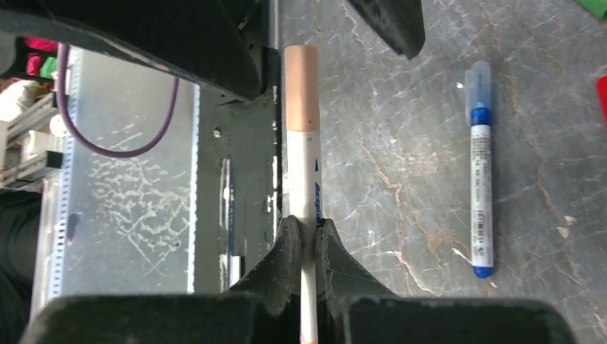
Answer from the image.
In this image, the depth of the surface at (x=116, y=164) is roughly 536 mm.
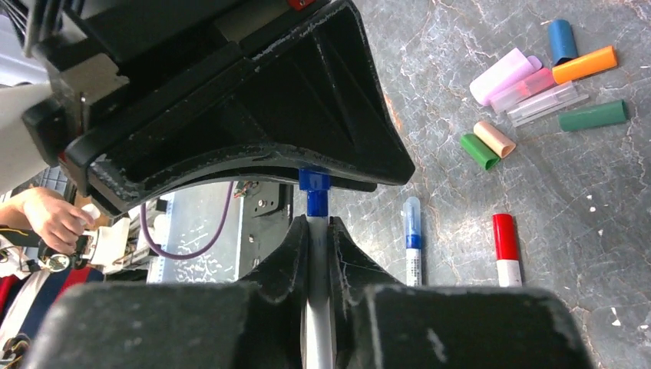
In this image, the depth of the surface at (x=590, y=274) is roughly 185 mm.
